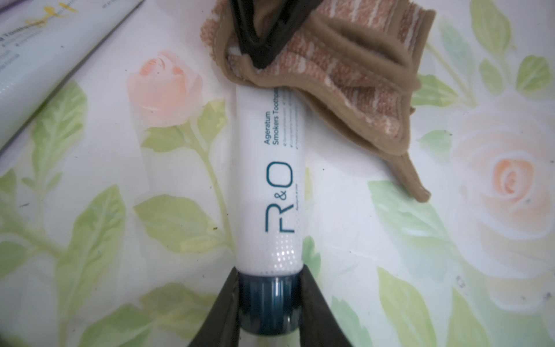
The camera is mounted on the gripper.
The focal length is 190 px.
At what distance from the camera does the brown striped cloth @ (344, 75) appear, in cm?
9.4 centimeters
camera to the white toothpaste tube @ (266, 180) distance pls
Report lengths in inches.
3.5 inches
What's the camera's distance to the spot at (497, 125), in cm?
12.5 centimeters
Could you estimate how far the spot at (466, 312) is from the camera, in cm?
10.0 centimeters
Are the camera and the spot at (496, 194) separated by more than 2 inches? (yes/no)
Yes
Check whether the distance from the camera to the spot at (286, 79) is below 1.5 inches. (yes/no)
No
